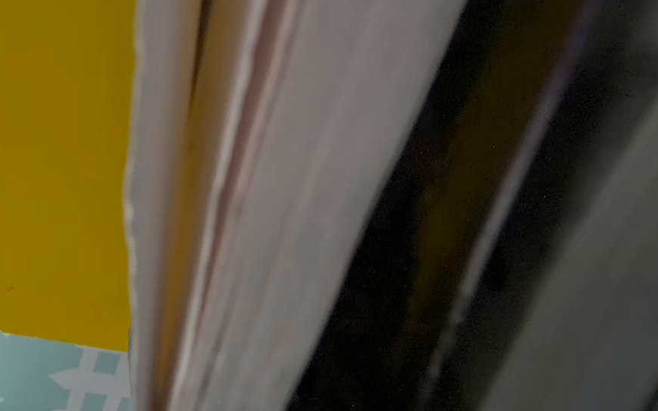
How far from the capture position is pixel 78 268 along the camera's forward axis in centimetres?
18.0

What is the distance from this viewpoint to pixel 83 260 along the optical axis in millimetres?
180

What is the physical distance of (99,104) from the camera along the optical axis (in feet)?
0.540

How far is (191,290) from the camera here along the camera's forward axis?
2.22 inches

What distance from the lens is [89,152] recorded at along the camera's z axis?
0.168m

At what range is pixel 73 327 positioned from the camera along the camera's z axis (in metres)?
0.187

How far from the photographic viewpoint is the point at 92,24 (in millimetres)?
155
